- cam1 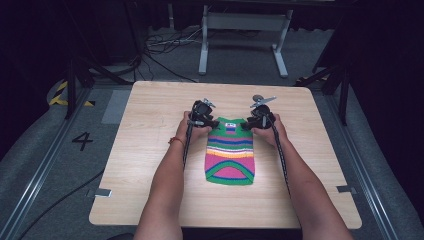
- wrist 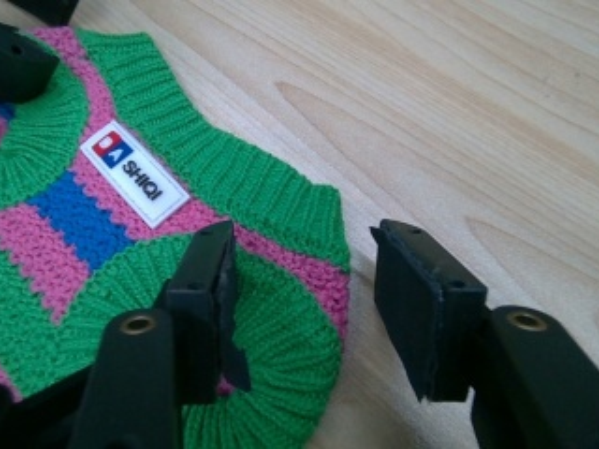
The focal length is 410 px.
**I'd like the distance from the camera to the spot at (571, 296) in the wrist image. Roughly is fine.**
Depth: 11 cm.

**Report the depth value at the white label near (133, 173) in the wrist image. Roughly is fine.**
12 cm or so.

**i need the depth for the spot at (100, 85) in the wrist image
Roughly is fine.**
Approximately 13 cm.

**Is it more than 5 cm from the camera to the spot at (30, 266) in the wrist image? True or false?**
true

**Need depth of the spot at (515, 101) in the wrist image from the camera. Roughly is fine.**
14 cm or so.

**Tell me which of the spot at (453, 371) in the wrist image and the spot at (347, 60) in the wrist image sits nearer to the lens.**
Pretty sure it's the spot at (453, 371) in the wrist image.

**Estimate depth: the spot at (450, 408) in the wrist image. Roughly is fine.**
The camera is 10 cm from the spot at (450, 408) in the wrist image.

